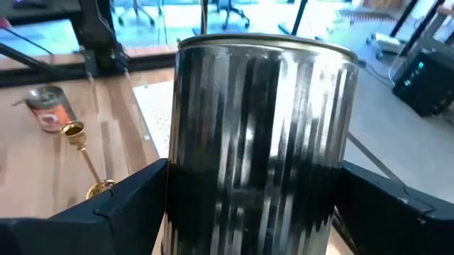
The separation between the fingertips and the squat silvery ribbed holder at column 262, row 134 measures 4.4 cm.
